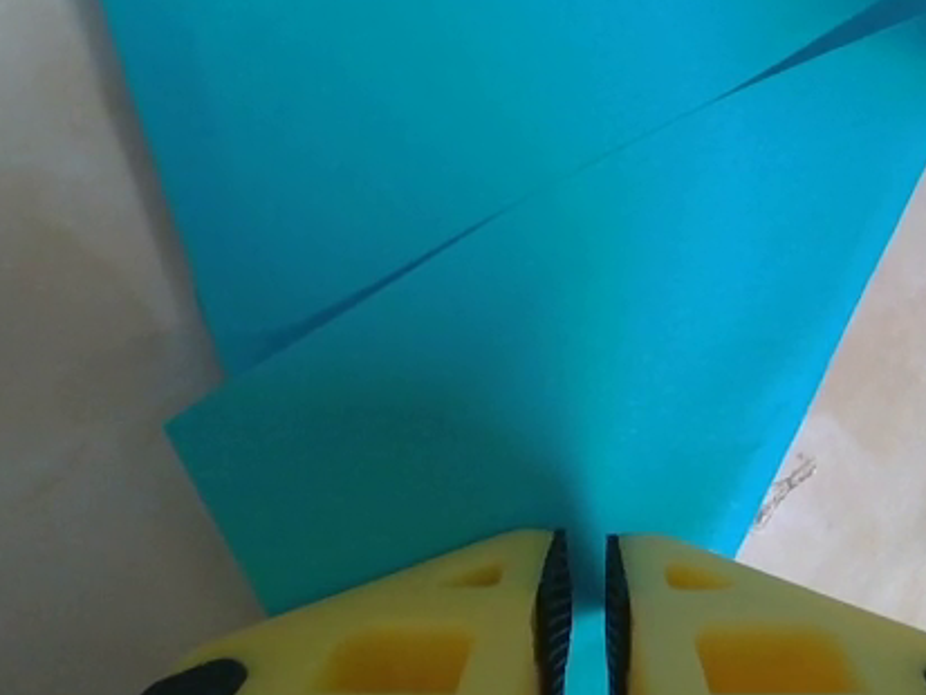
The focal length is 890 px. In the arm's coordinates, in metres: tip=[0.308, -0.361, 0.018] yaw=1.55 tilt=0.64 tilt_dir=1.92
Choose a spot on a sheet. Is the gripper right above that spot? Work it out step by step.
Sheet: pixel (548, 153)
Where the gripper would land: (580, 569)
Error right in the image: about -0.005 m
Error up in the image: about 0.045 m
Image right, in the arm's axes = (cos(yaw), sin(yaw)) = (cos(1.55), sin(1.55)) = (0.021, 1.000)
Image up, in the arm's axes = (-sin(yaw), cos(yaw)) = (-1.000, 0.021)
Move = error right * image right + error up * image up = -0.005 * (0.021, 1.000) + 0.045 * (-1.000, 0.021) = (-0.045, -0.004) m
Goal = tip + move = (0.308, -0.361) + (-0.045, -0.004) = (0.263, -0.365) m
Distance to move = sqrt((-0.045)^2 + (-0.004)^2) = 0.045 m
Lined up (within 0.02 m)? 0.045 >= 0.02, so no
